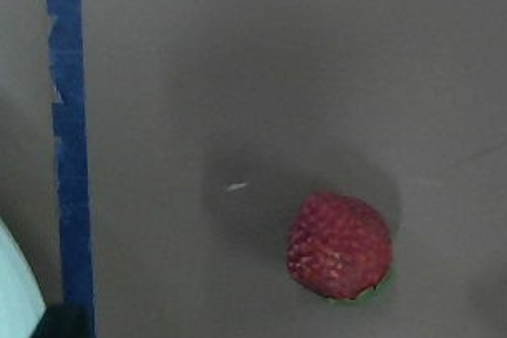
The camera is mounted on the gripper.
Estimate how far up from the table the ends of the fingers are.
86 mm
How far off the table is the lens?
224 mm
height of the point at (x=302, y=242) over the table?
22 mm
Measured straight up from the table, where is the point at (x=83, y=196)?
0 mm
